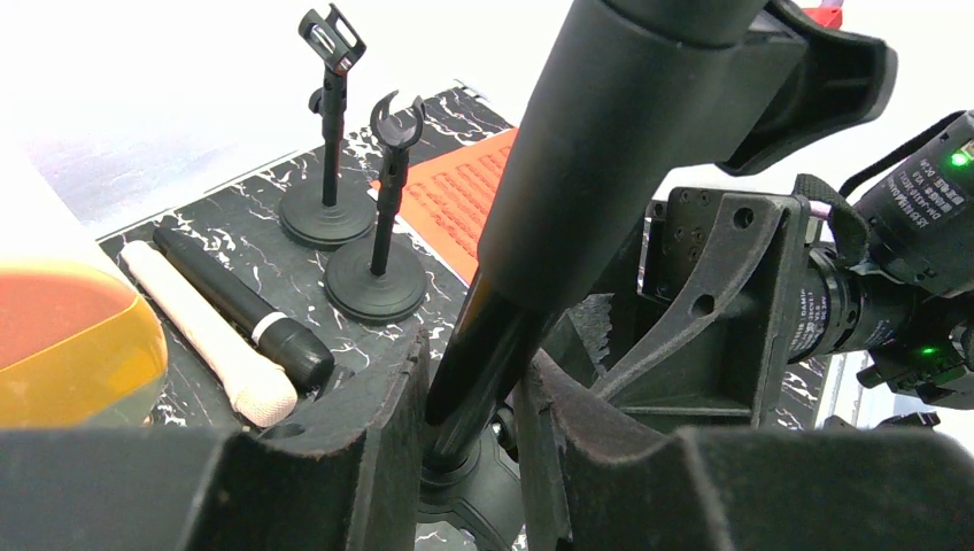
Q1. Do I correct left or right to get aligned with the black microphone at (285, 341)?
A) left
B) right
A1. A) left

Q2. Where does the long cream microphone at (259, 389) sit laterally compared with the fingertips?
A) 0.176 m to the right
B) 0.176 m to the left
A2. B) 0.176 m to the left

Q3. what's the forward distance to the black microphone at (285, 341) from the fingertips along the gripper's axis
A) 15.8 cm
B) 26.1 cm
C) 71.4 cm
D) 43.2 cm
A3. A) 15.8 cm

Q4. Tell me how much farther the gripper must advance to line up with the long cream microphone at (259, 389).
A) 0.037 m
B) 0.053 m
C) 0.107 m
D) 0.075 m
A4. C) 0.107 m

